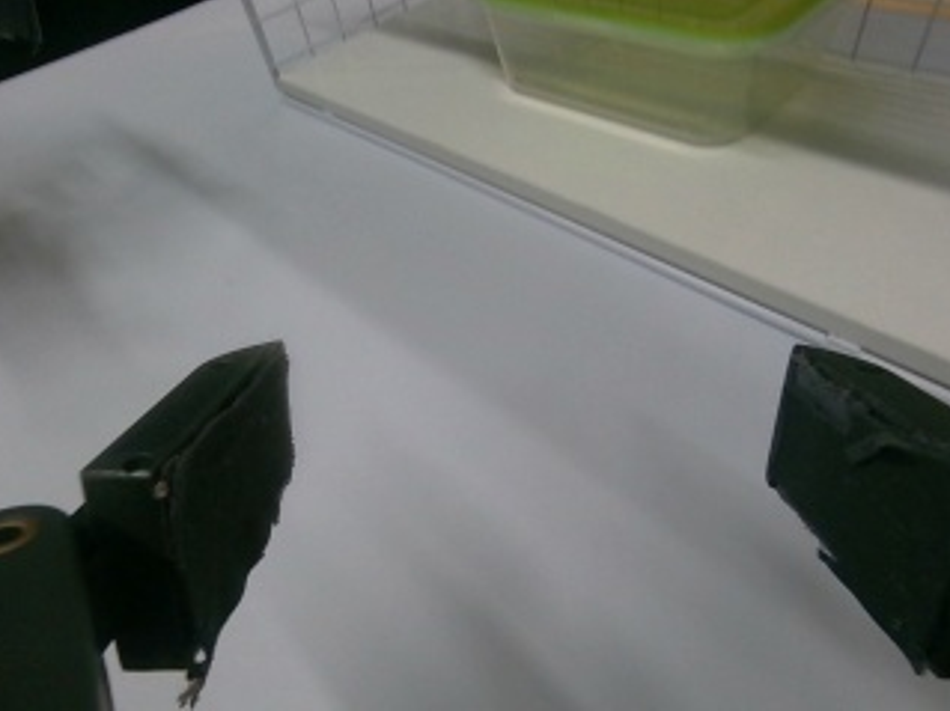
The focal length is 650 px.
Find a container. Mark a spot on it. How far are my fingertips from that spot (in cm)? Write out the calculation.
Where the fingertips would meet: pixel (517, 391), depth ~ 11.2 cm
Container: pixel (680, 63), depth ~ 24.3 cm
Forward = object depth - fingertip depth = 24.3 - 11.2 = 13.1 cm
Right of the fingertips ~ 7.2 cm
Down from the fingertips ~ -11.6 cm
Straight-line distance = sqrt(forward**2 + right**2 + down**2) = sqrt(13.1**2 + 7.2**2 + (-11.6)**2) = 18.9 cm
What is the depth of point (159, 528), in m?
0.063
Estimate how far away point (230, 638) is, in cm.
17.1
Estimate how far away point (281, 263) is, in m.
0.280
